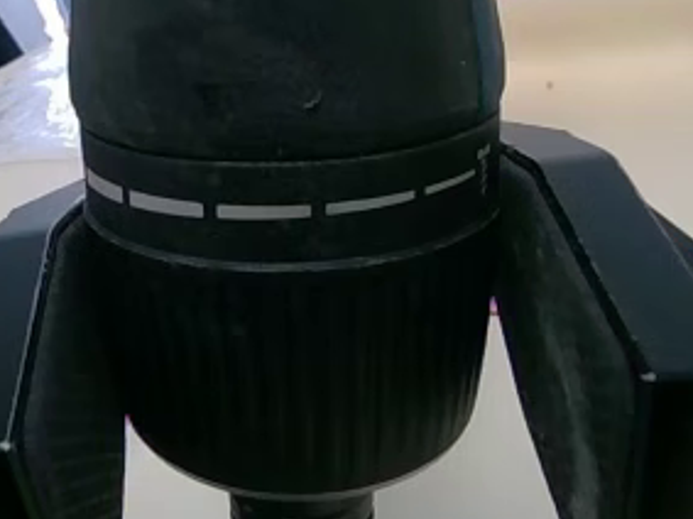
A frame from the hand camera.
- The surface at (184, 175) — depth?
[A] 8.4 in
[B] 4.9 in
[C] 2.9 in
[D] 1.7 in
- C
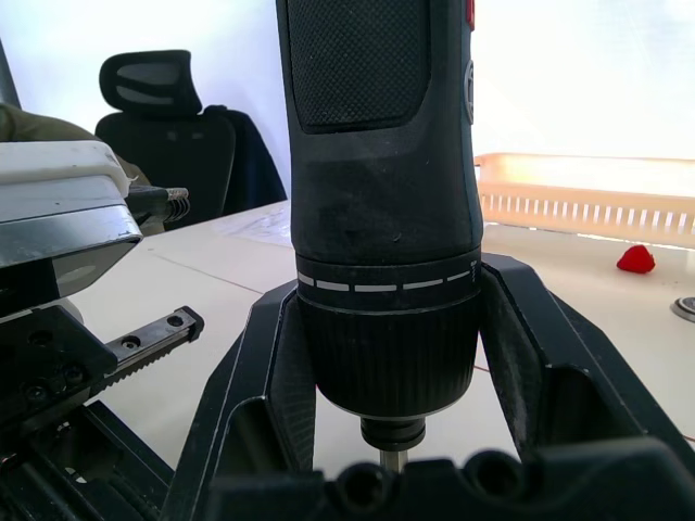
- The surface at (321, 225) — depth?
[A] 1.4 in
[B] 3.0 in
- B
